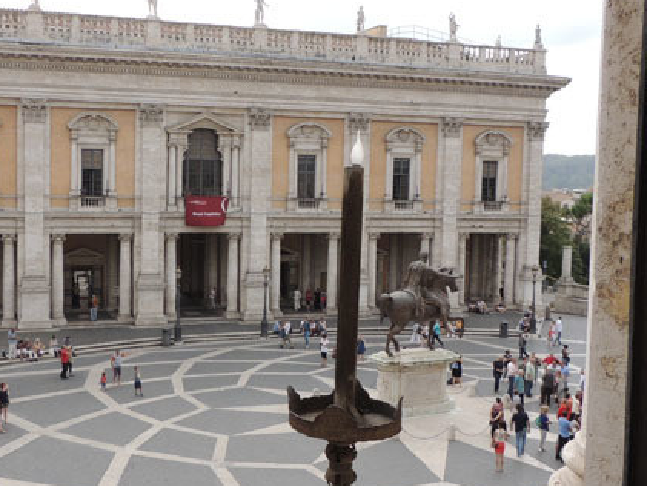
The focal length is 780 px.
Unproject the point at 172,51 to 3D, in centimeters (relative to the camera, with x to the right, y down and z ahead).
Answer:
(-625, -790, 3189)

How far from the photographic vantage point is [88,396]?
848 inches

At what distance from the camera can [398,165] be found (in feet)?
121

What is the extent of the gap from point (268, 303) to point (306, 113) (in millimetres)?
8556

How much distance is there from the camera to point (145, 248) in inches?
1274

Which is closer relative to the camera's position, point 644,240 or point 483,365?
point 644,240

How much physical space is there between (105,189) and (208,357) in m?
9.11

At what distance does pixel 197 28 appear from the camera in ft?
108

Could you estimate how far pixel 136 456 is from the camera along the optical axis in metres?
16.4

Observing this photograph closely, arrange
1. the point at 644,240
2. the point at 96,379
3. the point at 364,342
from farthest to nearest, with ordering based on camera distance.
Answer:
the point at 364,342
the point at 96,379
the point at 644,240

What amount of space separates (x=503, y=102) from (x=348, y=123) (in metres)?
7.88

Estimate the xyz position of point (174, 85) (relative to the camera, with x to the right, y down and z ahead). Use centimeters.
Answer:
(-627, -659, 3230)

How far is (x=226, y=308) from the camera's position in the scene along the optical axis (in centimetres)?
3550

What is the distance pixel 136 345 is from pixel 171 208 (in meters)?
6.66

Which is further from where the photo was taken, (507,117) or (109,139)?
(507,117)

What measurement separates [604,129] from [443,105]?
35011mm

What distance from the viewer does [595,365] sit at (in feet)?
8.40

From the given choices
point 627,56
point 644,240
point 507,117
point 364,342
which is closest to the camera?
point 644,240

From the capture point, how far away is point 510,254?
39522 mm

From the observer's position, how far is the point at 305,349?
1156 inches

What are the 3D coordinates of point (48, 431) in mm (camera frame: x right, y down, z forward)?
(-6506, 4449, 17993)

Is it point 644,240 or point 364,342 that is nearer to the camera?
point 644,240

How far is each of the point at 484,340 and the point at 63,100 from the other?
64.7 feet
